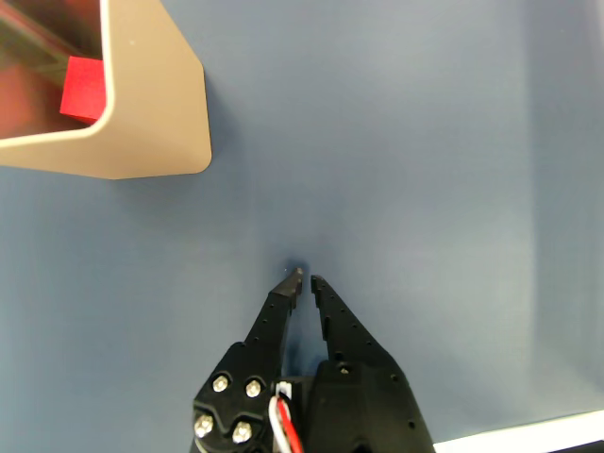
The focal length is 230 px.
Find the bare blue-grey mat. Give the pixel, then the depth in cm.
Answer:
(396, 169), 15.4 cm

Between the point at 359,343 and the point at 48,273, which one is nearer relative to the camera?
the point at 359,343

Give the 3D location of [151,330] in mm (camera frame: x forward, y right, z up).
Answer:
(153, -94, -69)

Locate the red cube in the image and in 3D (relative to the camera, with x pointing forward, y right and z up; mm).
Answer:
(83, 87), at (115, -107, 70)

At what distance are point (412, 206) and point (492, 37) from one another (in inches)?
5.01

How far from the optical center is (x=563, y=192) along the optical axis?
0.155 m

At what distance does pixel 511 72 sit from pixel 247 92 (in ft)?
0.583

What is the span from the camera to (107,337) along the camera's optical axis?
153 millimetres

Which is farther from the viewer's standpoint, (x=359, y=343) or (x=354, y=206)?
(x=354, y=206)

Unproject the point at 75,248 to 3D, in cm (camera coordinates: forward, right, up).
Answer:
(15.1, -14.4, -1.5)

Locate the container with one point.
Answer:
(142,123)

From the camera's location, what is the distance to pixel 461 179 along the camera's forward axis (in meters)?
0.154

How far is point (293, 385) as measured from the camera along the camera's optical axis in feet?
0.262

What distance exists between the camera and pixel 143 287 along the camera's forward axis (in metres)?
0.152

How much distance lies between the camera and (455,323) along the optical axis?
0.156 meters

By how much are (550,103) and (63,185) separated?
0.331 meters

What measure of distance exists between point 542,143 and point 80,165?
268 millimetres

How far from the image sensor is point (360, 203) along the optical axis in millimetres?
154

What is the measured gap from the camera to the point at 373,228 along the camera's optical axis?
15.4 centimetres
